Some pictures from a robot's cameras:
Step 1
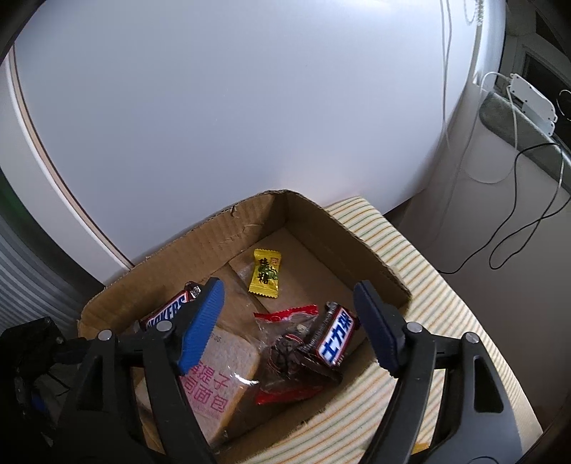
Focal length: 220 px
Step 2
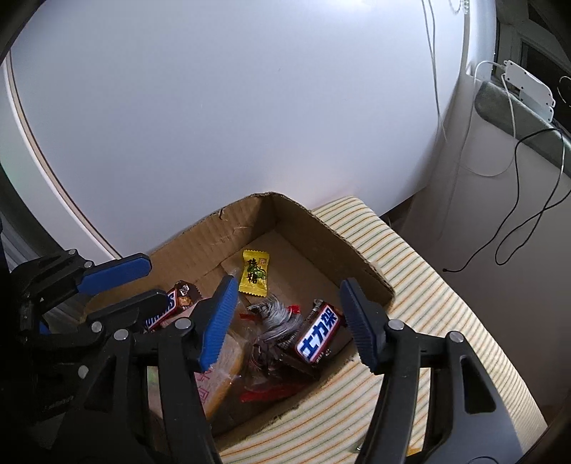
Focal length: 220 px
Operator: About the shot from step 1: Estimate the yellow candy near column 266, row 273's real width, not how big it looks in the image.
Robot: 2.5 cm
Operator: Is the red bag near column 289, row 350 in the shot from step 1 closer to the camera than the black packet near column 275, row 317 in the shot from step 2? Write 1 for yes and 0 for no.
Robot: 1
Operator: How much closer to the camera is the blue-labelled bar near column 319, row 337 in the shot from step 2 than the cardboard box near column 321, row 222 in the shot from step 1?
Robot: 5.5 cm
